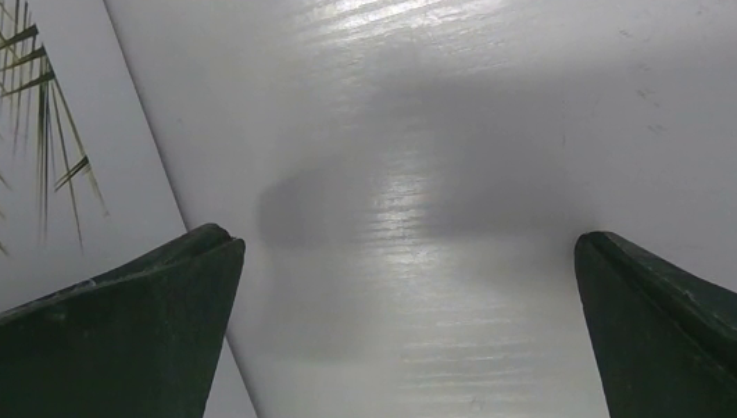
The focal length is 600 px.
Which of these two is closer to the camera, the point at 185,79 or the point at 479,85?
the point at 479,85

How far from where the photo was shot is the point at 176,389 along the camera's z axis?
0.116 meters

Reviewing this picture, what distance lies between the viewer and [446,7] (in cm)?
13.5

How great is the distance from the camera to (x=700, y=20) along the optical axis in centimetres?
12.2

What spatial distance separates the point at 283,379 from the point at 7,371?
4.92 inches

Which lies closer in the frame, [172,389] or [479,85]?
[172,389]

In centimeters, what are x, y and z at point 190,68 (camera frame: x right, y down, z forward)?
(-4.6, -3.7, 15.8)

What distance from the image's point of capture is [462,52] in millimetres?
138

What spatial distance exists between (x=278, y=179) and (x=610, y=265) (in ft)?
0.286

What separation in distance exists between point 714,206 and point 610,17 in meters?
0.051

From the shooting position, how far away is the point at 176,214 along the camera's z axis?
17.6 centimetres

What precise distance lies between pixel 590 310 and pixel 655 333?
0.038 meters

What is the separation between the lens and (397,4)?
13.8 cm

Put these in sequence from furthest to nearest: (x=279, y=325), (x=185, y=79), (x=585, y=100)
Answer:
(x=279, y=325), (x=185, y=79), (x=585, y=100)

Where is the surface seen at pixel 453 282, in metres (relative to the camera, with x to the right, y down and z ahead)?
(0.023, 0.019, 0.161)

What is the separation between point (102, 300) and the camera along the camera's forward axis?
0.310ft

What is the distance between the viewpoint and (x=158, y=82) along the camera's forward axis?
0.533 feet

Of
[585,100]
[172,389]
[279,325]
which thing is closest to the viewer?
[172,389]

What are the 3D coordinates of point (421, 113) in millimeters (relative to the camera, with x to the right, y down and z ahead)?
(13, -24, 146)

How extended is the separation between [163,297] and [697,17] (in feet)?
0.399

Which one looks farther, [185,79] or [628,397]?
[185,79]

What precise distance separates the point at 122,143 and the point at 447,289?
0.095m

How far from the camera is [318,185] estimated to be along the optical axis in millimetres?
161
